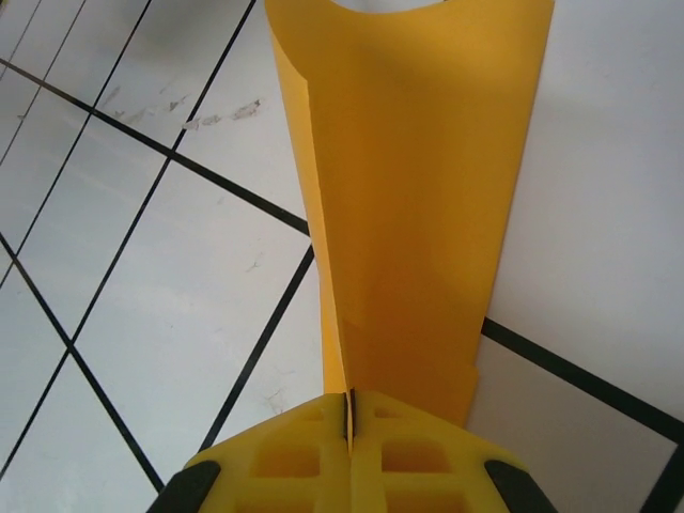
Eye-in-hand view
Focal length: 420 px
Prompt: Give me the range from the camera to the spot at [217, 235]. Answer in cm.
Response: Approx. 16 centimetres

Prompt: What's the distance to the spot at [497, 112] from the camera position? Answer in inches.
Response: Approx. 4 inches

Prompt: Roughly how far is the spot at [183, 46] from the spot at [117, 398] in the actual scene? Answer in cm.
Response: Approx. 17 centimetres

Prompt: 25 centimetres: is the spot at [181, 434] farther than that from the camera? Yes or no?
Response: No

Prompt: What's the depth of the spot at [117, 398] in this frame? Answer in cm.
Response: Approx. 17 centimetres

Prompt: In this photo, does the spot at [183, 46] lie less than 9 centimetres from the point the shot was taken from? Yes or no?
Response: No

